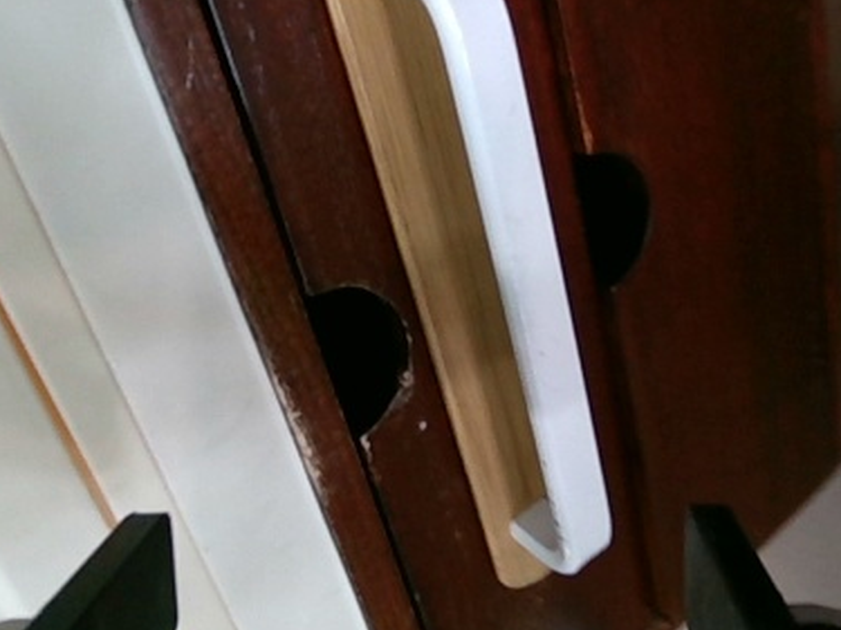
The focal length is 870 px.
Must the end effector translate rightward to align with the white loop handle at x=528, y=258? Yes.
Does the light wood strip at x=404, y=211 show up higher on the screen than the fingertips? Yes.
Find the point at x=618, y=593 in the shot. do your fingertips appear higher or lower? Higher.
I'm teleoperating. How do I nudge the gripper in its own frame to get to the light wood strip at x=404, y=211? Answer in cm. Left by 0.7 cm / up by 4.3 cm / forward by 4.5 cm.
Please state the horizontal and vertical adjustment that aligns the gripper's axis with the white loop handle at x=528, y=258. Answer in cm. Right by 2.1 cm / up by 3.5 cm.
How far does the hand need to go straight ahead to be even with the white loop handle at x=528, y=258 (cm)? About 3.1 cm.
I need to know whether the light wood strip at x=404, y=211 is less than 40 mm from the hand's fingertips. No.
